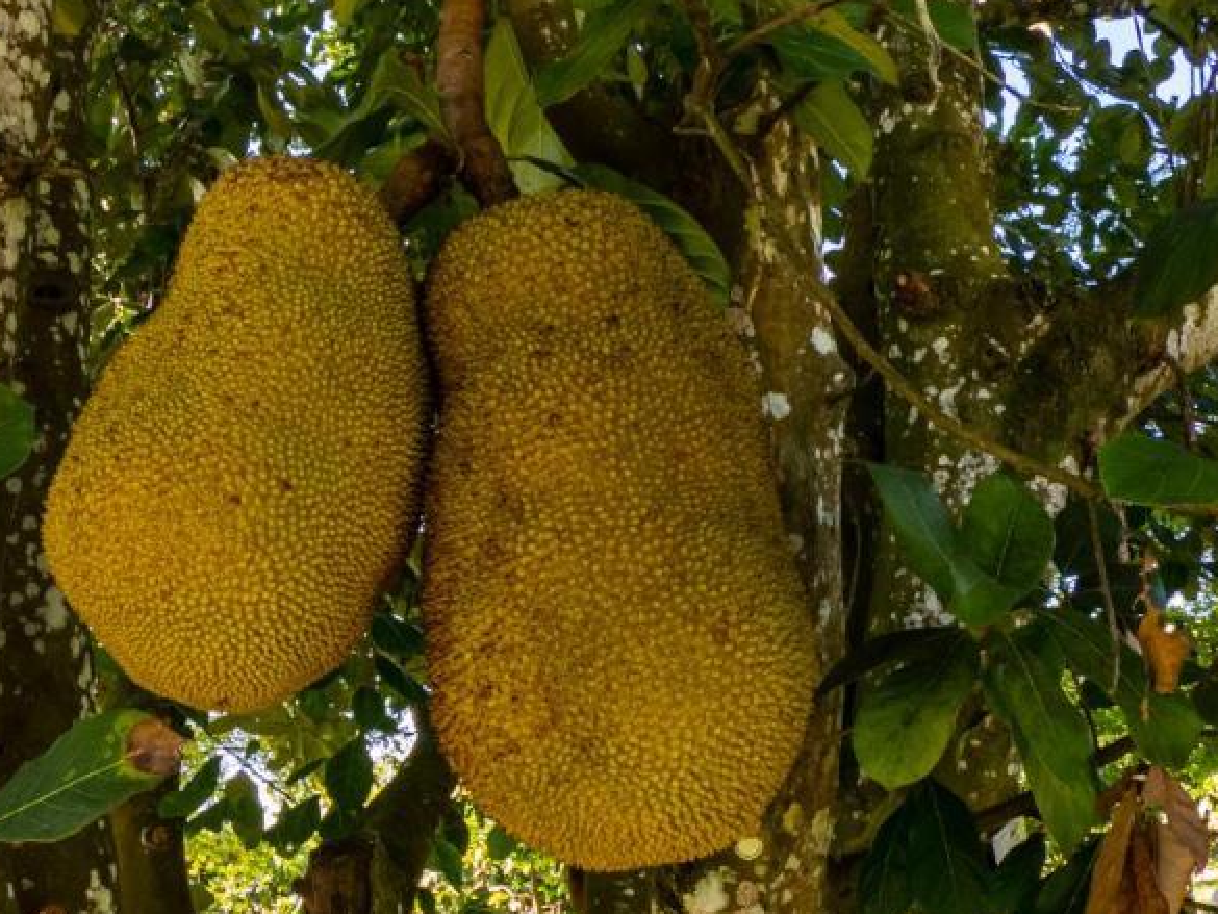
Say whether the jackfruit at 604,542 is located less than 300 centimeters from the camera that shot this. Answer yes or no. yes
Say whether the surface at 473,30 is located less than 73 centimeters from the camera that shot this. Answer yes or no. no
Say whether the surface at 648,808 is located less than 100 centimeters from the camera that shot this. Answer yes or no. no
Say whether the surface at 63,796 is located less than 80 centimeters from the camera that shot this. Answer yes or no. no
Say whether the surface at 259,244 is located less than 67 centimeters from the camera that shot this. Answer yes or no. no
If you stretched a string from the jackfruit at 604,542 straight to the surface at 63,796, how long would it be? approximately 34.6 centimeters
